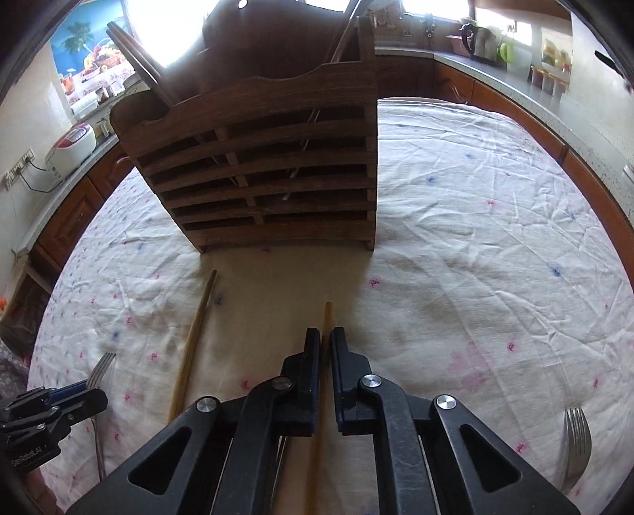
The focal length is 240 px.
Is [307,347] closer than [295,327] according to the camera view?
Yes

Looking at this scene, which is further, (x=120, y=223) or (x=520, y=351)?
(x=120, y=223)

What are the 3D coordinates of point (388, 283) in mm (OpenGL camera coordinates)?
(40, -7, -143)

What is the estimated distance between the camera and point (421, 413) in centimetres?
6.4

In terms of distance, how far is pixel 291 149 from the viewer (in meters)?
0.106

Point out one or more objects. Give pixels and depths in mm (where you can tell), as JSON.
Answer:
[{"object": "wooden chopstick", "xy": [328, 312], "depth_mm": 135}, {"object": "rice cooker", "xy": [73, 146]}, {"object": "kettle", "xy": [478, 40]}, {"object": "slatted wooden utensil holder", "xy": [269, 166], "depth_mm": 114}]

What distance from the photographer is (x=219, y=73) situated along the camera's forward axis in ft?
0.243

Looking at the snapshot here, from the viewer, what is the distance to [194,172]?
0.118 m

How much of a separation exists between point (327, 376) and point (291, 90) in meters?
0.132

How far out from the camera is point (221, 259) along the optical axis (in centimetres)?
17.2

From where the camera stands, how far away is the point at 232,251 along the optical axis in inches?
6.89

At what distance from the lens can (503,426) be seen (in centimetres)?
8.2

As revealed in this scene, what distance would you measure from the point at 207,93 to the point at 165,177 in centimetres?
6.6

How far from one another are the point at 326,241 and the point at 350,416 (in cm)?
12.2

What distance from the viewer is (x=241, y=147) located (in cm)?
10.5

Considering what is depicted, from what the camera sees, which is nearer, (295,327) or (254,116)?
(254,116)

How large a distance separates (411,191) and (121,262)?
0.969 feet

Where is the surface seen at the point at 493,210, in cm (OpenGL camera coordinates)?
(14.3, 5.1, -16.3)
